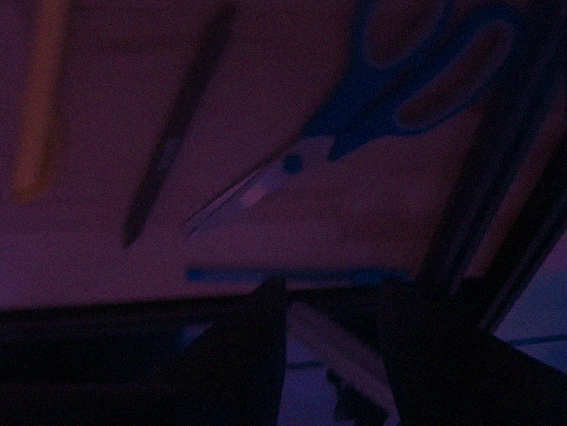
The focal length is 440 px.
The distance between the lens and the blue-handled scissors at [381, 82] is 20 centimetres.
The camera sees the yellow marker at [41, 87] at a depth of 17 centimetres.
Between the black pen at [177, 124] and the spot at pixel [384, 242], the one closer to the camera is the black pen at [177, 124].
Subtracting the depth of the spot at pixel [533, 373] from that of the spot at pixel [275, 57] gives 13 centimetres.
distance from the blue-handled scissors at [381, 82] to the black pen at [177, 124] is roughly 9 centimetres
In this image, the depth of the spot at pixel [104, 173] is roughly 21 centimetres.
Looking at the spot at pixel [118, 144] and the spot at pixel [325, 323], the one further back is the spot at pixel [325, 323].
